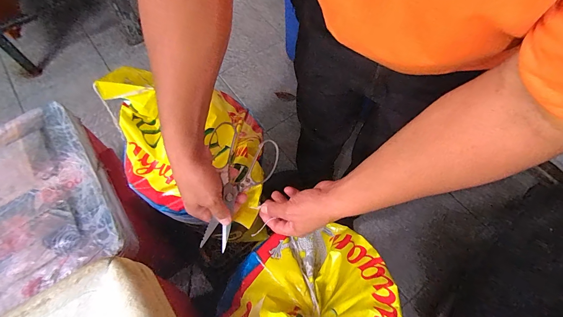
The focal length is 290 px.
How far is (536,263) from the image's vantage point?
633 millimetres

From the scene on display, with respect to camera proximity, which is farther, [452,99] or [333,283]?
[333,283]

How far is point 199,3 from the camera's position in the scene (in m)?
0.318

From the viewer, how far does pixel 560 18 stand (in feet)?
0.598

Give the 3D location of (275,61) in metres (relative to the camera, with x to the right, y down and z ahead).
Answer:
(-0.029, -0.481, 1.446)

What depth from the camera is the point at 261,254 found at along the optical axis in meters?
0.483

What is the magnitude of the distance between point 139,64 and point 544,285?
5.493ft

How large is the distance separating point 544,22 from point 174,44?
12.73 inches

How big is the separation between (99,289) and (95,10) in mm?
1721

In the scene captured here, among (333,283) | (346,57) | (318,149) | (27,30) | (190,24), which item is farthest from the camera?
(27,30)

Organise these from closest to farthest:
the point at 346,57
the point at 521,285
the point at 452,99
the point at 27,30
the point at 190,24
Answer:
the point at 452,99 < the point at 190,24 < the point at 346,57 < the point at 521,285 < the point at 27,30

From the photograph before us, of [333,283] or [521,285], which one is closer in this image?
[333,283]

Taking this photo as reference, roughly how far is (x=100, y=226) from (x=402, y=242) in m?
0.944

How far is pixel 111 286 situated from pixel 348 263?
0.324 m

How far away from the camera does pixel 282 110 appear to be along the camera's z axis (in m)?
1.337

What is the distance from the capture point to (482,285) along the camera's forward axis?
29.20 inches

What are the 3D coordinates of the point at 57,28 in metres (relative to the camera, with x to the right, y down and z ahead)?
(-1.141, -0.660, 1.483)

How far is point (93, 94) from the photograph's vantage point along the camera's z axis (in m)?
1.369

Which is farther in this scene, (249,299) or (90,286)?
(249,299)

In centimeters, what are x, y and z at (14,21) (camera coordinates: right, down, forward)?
(-116.4, -59.6, 127.1)

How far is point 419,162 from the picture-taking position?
303 mm

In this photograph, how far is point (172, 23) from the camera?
0.313 m

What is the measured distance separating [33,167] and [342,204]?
0.672 meters
